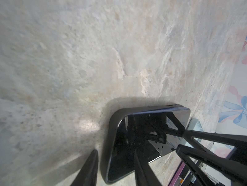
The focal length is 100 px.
What planar move lines the claw up with the black phone case @ [111, 131], no forward motion?
left 0.3 cm, up 1.8 cm
please estimate depth for the black phone case @ [111, 131]
[A] 9.4 cm
[B] 4.0 cm
[C] 14.4 cm
[D] 6.1 cm
[A]
